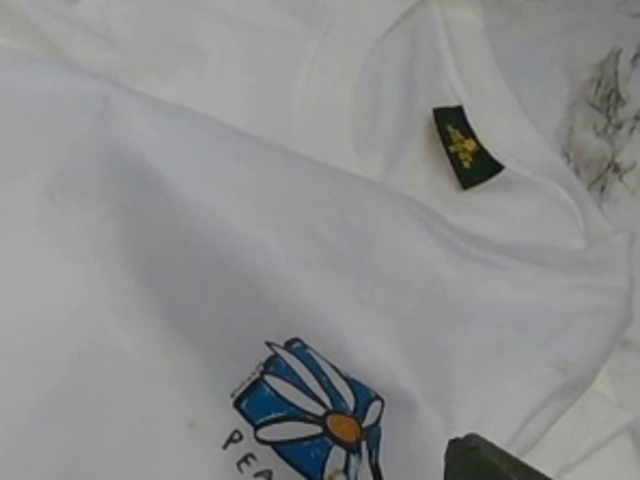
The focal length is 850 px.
the point at (1, 360) camera range	324 mm.
depth at the point at (123, 433)	326 mm.
dist the point at (132, 190) to the point at (634, 22)	285 mm.
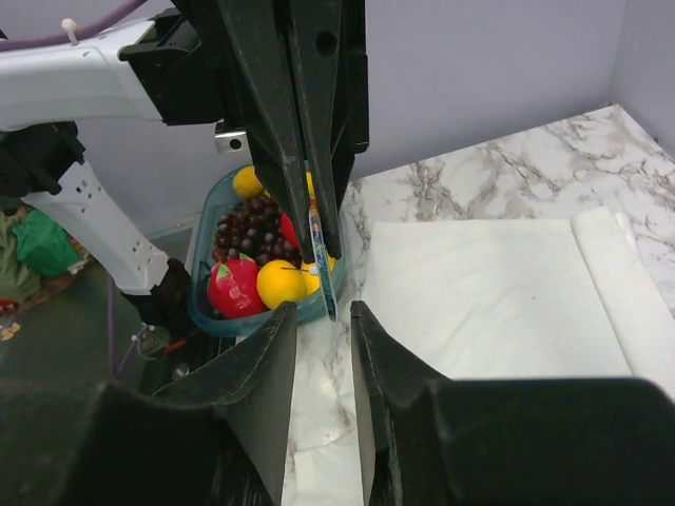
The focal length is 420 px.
the point at (185, 203) camera range	874 mm.
depth at the point at (203, 188)	846 mm.
dist the point at (343, 162) to the point at (148, 285)	445 mm.
